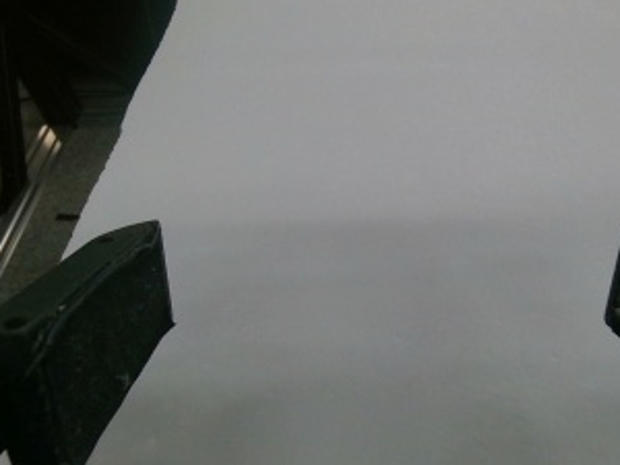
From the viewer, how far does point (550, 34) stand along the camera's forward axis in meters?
0.233

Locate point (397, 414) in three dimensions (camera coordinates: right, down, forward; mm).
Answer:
(22, 45, 109)

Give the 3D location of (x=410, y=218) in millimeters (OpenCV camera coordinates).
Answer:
(34, -5, 148)

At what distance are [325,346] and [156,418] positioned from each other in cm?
4.6

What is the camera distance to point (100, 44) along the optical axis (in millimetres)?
1217

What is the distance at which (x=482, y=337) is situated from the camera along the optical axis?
0.394 ft

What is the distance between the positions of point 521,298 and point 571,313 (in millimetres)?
14

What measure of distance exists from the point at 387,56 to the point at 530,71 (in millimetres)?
69

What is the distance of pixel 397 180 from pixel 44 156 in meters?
1.334

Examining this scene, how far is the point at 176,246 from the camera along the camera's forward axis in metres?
0.144

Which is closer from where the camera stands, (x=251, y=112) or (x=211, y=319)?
(x=211, y=319)

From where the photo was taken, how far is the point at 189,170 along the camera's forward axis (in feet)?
0.542

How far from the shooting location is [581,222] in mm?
145

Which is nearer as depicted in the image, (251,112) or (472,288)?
(472,288)

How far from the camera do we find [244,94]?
0.648 ft

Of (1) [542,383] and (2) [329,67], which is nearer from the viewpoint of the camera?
(1) [542,383]

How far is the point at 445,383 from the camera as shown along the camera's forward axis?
0.113 m

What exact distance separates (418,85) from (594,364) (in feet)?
0.447

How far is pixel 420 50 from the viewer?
0.221 metres

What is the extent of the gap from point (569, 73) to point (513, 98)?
0.136ft

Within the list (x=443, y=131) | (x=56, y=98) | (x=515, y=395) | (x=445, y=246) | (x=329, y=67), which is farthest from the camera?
(x=56, y=98)

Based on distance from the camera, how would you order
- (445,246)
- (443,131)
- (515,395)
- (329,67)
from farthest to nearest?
(329,67) → (443,131) → (445,246) → (515,395)

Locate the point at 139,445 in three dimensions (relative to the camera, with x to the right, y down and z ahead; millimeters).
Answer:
(-41, 51, 110)
